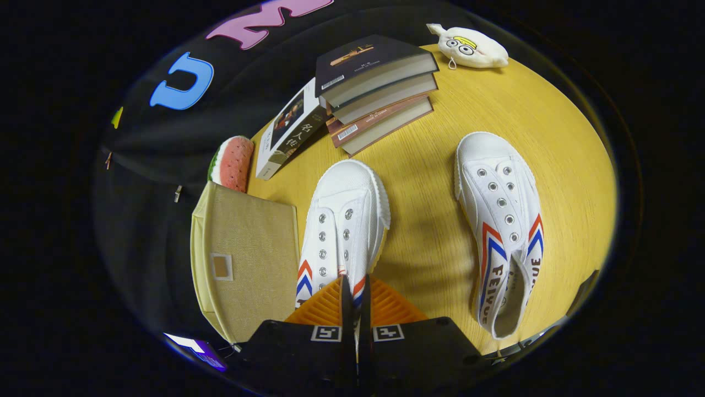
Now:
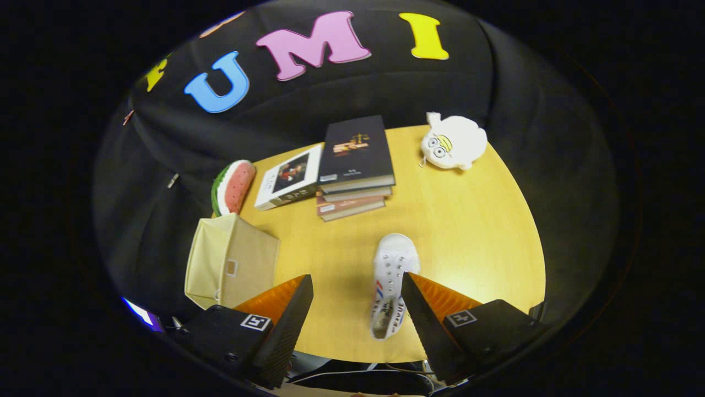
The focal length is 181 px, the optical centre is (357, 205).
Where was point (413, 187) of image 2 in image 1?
[458, 88]
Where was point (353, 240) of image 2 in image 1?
[406, 169]
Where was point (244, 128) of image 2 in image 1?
[227, 107]
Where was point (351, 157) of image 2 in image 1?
[356, 59]
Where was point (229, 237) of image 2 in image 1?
[206, 220]
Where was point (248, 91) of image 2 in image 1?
[215, 72]
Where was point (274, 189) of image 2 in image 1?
[272, 144]
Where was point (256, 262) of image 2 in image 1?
[263, 245]
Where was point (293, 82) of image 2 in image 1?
[261, 46]
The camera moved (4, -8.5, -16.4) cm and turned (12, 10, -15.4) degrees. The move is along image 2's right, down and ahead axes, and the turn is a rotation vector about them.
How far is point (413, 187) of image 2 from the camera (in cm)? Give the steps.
In image 1: (458, 88)
Lens distortion: too large to triangulate
Estimated depth ~ 45.8 cm
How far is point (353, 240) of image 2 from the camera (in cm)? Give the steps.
In image 1: (406, 169)
Lens distortion: too large to triangulate
Estimated depth ~ 41.5 cm
